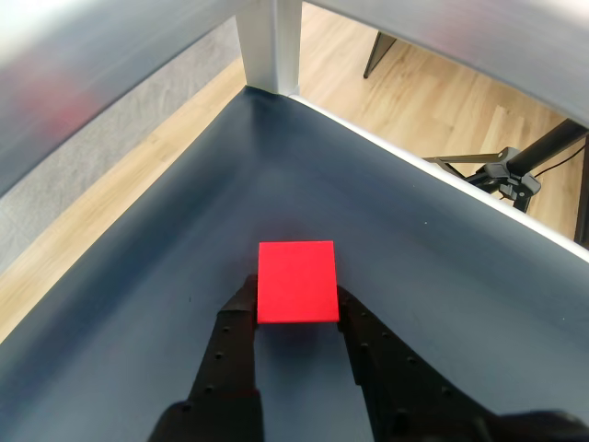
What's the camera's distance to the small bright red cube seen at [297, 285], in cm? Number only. 10
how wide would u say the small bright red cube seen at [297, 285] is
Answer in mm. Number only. 35
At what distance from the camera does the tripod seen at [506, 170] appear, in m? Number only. 0.38
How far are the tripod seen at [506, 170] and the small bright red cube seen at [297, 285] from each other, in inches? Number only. 19
